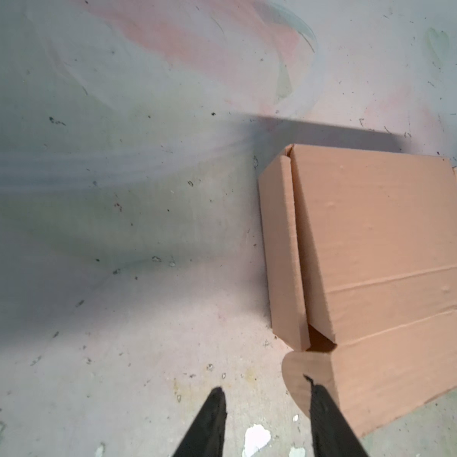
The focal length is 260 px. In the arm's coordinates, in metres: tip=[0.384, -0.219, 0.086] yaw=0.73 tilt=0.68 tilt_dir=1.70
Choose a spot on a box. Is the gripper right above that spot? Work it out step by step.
Box: at (387, 311)
Spot straight below the gripper: (212, 344)
Error right in the picture: about 0.080 m
Error up in the picture: about 0.022 m
Picture right, in the arm's axes = (cos(yaw), sin(yaw)) = (cos(0.73), sin(0.73)) = (0.745, 0.667)
Picture up, in the arm's axes = (-sin(yaw), cos(yaw)) = (-0.667, 0.745)
Move = error right * picture right + error up * picture up = 0.080 * (0.745, 0.667) + 0.022 * (-0.667, 0.745) = (0.045, 0.070) m
New position = tip + move = (0.384, -0.219) + (0.045, 0.070) = (0.429, -0.149) m
Distance to move = sqrt(0.045^2 + 0.070^2) = 0.083 m
Lined up (within 0.02 m)? 0.083 >= 0.02, so no
